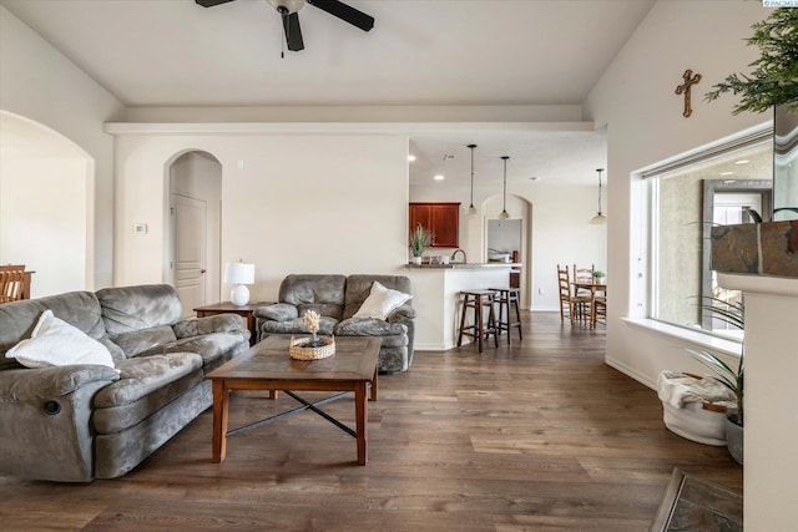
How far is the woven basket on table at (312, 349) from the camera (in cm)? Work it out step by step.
Endpoints: (288, 349), (335, 347)
Real size: about 30.7 cm
Size in pixels = sqrt((335 - 288)^2 + (349 - 347)^2) = 47 px
Focal length: about 360 px
Distance from the camera = focal length * real size / size in pixels = 360 * 30.7 / 47 = 235.1 cm
